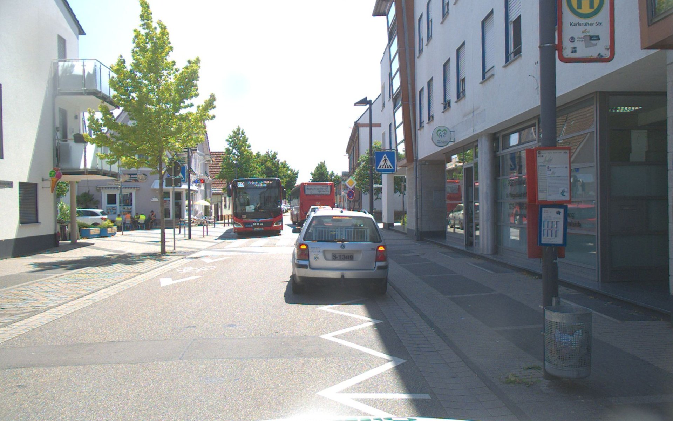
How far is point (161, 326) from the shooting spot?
7.49 metres

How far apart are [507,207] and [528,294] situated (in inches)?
229

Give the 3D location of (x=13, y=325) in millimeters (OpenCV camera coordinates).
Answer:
(-4633, 1590, 7978)

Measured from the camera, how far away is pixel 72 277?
13467 millimetres

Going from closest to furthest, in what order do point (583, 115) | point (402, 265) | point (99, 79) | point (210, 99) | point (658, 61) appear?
1. point (658, 61)
2. point (583, 115)
3. point (402, 265)
4. point (210, 99)
5. point (99, 79)

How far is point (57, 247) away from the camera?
21977mm

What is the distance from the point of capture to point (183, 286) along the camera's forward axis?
11370mm

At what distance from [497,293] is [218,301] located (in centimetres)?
470

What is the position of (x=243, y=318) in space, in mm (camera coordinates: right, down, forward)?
(-1378, 1478, 7920)

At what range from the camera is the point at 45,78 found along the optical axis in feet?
70.2

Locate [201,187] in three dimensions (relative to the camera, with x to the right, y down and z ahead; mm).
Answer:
(-12880, -1688, 51887)

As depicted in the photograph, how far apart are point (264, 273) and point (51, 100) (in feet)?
45.6

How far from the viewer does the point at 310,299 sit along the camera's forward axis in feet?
31.3

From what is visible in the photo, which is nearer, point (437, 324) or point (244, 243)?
point (437, 324)

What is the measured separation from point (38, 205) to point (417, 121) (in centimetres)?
1485

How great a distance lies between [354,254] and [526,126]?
19.0ft

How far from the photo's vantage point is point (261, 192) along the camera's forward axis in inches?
1159

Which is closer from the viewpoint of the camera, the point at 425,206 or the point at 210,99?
the point at 210,99

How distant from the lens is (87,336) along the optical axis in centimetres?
702

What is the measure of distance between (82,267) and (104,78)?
10.1 m

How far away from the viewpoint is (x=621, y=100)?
34.4 feet

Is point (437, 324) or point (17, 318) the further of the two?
point (17, 318)

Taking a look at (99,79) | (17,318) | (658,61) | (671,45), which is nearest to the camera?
(671,45)
